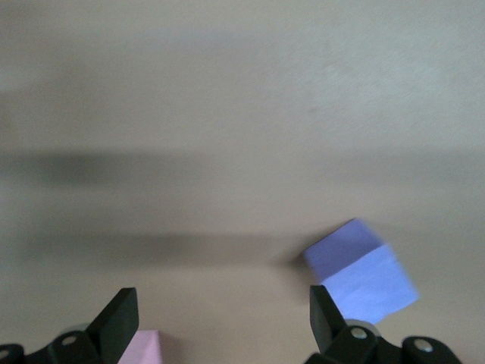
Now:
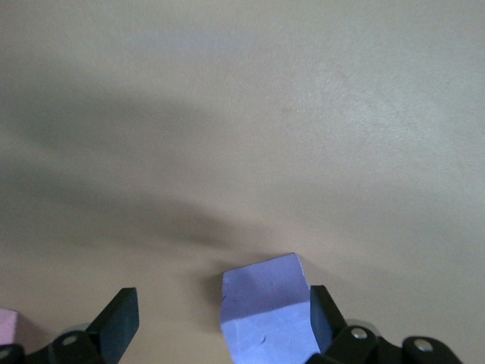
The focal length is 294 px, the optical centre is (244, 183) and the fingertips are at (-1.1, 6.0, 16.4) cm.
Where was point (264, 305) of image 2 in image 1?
[348, 260]
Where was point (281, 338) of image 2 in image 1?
[371, 281]
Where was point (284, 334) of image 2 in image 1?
[372, 276]
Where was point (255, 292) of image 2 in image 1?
[336, 254]
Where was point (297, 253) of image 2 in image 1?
[357, 217]
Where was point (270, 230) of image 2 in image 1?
[327, 205]
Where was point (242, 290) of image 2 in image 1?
[324, 257]
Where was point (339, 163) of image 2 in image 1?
[367, 136]
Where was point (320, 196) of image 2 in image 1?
[360, 166]
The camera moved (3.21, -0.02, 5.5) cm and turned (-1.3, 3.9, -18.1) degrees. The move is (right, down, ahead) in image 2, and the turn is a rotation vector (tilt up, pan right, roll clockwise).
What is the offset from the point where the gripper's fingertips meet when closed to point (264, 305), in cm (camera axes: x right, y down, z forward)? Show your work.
In image 1: (348, 260)
Lens distortion: small
Corrected for the turn = (348, 260) rotated by (1.3, -3.9, 18.1) degrees = (299, 276)
Shift in x = 299 − 264 = 35 px
Pixels from centre = 299 − 244 = 55 px
Depth = (focal length × move right − pixels from centre × move ahead) ÷ shift = (294 × 3.21 − 55 × 5.5) ÷ 35 = (943.74 − 302.5) ÷ 35 = 641.24 ÷ 35 = 18.3 cm
Right of the camera = (x − centre x) × depth ÷ focal length = (264 − 244) × 18.3 ÷ 294 = 1.2 cm
Down from the camera = (y − centre y) × depth ÷ focal length = (305 − 183) × 18.3 ÷ 294 = 7.6 cm
Offset = (right, down, depth) − fingertips = (1.2, 7.6, 18.3) − (-1.1, 6.0, 16.4) = (2.3, 1.6, 1.9) cm
Between the fingers? no
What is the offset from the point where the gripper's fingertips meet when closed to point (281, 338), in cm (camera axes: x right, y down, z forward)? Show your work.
In image 1: (371, 281)
Lens distortion: small
Corrected for the turn = (371, 281) rotated by (1.3, -3.9, 18.1) degrees = (313, 302)
Shift in y = 302 − 338 = -36 px
Pixels from centre = 302 − 183 = 119 px
Depth = (focal length × move down − pixels from centre × move ahead) ÷ shift = (294 × (-0.02) − 119 × 5.5) ÷ (-36) = (-5.88 − 654.5) ÷ (-36) = -660.38 ÷ (-36) = 18.3 cm
Right of the camera ≈ 2.3 cm
Down from the camera ≈ 9.8 cm
Offset = (right, down, depth) − fingertips = (2.3, 9.8, 18.3) − (-1.1, 6.0, 16.4) = (3.4, 3.8, 1.9) cm
Between the fingers? no
